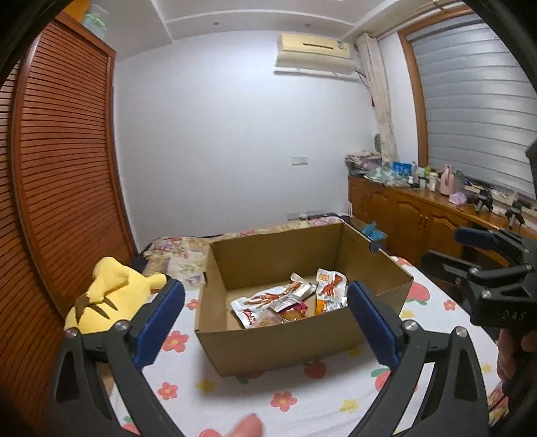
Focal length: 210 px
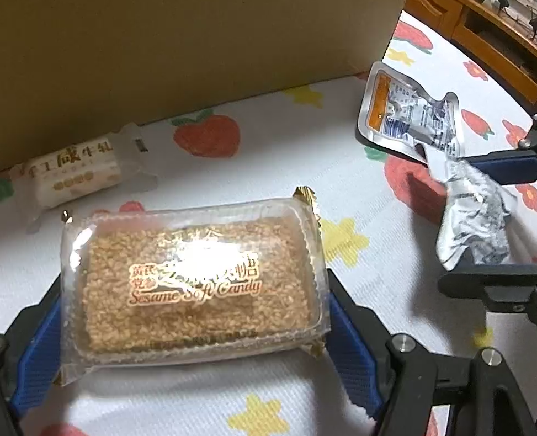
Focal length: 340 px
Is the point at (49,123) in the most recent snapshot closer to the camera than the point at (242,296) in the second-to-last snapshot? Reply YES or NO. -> YES
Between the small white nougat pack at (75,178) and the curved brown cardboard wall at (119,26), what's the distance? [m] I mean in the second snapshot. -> 0.07 m
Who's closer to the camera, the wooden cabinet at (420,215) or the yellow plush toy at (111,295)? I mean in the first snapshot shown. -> the yellow plush toy
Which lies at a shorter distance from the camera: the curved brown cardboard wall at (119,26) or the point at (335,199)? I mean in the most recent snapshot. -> the curved brown cardboard wall at (119,26)
